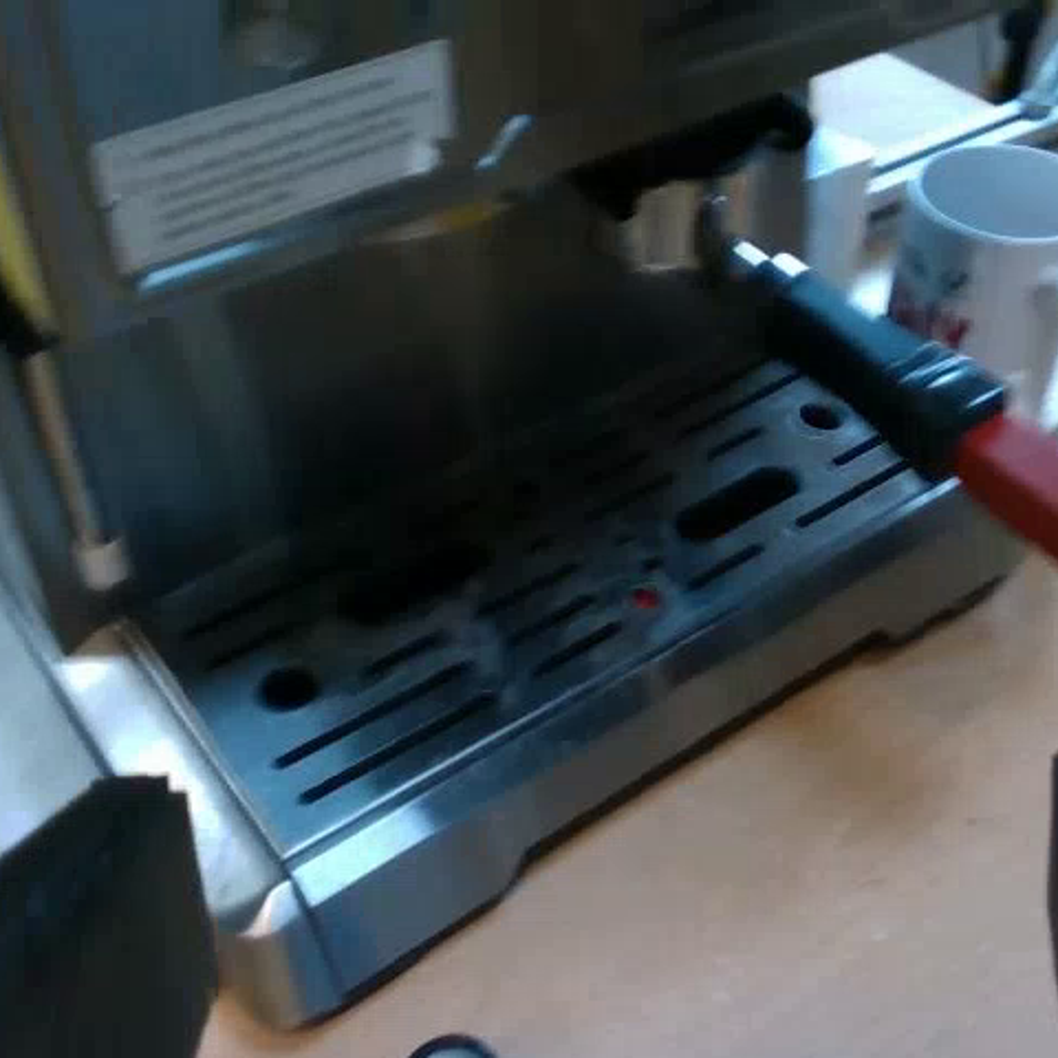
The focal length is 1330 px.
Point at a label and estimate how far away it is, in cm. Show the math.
Pixel: (272, 144)
Edges: (109, 209), (456, 106)
Size in the image = sqrt((456 - 109)^2 + (209 - 106)^2) = 362 px
Real size: about 7.0 cm
Distance = focal length * real size / size in the image = 1330 * 7.0 / 362 = 25.7 cm
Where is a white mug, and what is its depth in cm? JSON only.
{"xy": [1012, 254], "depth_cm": 52.6}
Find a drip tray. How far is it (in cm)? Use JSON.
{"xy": [594, 640], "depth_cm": 42.4}
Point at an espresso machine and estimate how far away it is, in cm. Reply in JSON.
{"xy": [307, 287], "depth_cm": 40.3}
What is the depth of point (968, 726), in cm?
47.1
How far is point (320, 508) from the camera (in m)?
0.456
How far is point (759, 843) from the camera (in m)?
0.436
